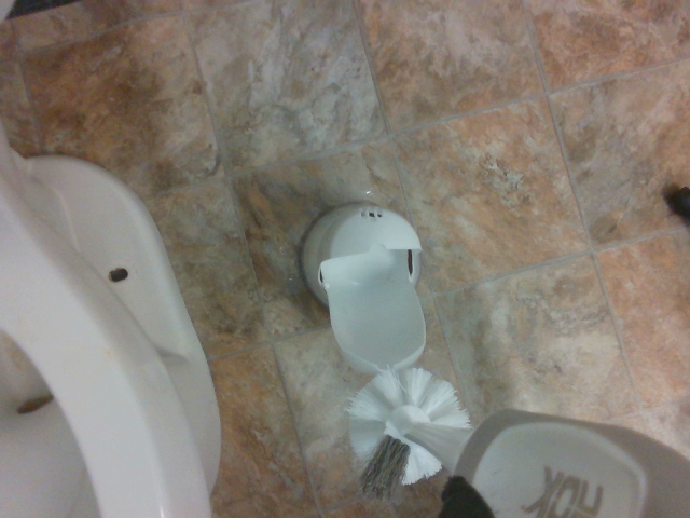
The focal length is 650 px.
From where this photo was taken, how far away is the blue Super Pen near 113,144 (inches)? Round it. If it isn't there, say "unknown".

unknown

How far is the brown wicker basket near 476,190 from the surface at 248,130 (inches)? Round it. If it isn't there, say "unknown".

unknown

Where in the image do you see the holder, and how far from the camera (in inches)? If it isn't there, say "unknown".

362,263, 26 inches

